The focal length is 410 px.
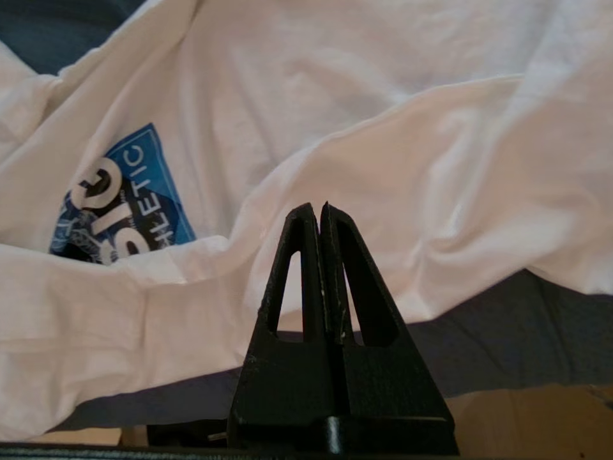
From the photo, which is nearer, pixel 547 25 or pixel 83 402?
pixel 547 25

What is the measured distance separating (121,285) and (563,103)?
30.9cm

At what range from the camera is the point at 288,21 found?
261 mm

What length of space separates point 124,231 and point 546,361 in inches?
12.60

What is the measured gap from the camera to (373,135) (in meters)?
0.25

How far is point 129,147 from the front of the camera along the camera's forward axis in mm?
315

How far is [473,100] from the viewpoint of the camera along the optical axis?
24.0 centimetres

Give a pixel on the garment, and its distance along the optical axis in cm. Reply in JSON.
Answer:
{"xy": [414, 159], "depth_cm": 24.9}

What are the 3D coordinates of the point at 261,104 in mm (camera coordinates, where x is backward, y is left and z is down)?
(-269, 30, -82)

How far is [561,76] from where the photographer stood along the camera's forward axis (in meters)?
0.21

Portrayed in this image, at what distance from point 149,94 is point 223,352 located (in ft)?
0.66

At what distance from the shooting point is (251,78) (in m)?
0.27

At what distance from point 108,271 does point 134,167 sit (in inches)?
3.31

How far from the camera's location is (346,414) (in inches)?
2.76

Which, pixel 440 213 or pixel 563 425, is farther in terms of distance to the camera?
pixel 563 425

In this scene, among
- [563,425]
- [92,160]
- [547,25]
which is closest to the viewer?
[547,25]

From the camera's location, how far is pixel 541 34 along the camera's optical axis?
231 millimetres

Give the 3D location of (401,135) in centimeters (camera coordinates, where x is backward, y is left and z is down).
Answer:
(-24.8, -5.6, -5.6)
